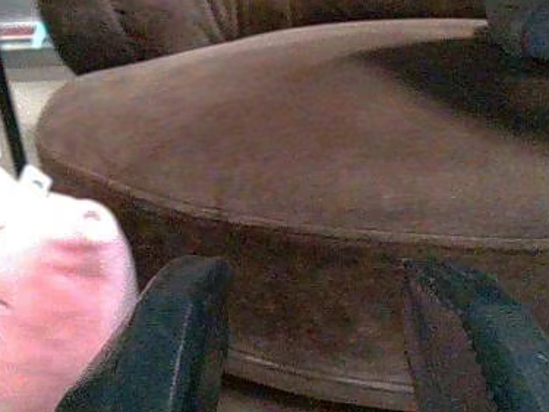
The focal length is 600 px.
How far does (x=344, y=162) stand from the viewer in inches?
14.89

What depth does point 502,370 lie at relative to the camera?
66mm

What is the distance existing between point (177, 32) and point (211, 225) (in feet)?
1.129

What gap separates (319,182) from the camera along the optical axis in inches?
14.76

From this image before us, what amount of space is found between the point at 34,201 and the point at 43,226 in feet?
0.101

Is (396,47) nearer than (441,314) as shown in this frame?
No

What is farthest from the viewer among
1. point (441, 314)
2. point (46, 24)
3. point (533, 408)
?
point (46, 24)

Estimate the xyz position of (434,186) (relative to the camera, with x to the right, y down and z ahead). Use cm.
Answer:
(9.6, -1.1, 35.9)

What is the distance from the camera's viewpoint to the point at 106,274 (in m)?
0.355

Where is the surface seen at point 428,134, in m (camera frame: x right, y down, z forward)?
(0.098, -0.046, 0.384)

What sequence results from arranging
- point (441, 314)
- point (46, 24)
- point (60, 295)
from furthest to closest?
point (46, 24), point (60, 295), point (441, 314)

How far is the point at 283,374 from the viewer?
44.9 centimetres

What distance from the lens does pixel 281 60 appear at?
491 millimetres

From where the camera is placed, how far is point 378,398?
0.433 metres

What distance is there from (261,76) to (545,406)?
16.87 inches

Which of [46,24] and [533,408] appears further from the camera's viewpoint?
[46,24]

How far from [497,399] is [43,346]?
1.151ft

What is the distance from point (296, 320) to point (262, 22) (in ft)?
1.591

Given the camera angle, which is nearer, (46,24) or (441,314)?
(441,314)

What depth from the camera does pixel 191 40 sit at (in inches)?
26.93

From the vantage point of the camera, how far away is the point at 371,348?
16.10 inches

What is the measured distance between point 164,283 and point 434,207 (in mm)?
294

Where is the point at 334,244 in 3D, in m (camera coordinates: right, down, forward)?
(0.037, 0.024, 0.372)
